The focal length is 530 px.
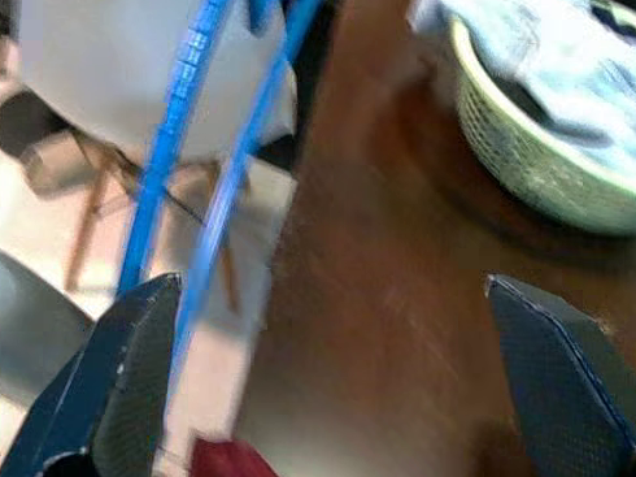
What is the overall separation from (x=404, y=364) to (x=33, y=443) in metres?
0.28

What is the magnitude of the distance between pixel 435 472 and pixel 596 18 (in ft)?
1.48

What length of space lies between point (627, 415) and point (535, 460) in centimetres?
2.6

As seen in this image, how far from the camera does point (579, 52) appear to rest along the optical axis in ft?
1.44

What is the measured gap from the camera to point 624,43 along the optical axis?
1.492ft

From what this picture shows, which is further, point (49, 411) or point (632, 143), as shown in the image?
point (632, 143)

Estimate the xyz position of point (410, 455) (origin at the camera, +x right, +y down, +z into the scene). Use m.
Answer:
(0.049, 0.116, 0.287)

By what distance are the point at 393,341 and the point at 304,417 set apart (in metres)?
0.08

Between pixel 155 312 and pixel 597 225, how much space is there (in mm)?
380

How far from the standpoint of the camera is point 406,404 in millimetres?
306

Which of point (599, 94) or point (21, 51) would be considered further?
point (21, 51)

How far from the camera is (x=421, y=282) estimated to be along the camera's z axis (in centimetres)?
36.4

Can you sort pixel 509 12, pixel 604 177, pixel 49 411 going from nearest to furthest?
1. pixel 49 411
2. pixel 604 177
3. pixel 509 12

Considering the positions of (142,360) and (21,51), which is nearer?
(142,360)

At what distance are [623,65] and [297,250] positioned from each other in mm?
318

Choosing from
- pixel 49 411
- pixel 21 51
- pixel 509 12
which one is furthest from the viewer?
pixel 21 51

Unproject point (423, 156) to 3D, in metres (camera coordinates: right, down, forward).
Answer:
(0.088, -0.069, 0.443)

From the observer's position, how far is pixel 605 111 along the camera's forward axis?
1.374 ft

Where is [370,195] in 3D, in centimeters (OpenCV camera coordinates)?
(4.0, -3.3, 40.7)

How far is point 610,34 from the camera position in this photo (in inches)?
18.12

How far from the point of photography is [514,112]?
14.03 inches

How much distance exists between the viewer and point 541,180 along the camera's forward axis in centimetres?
36.6

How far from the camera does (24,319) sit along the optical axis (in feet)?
1.19
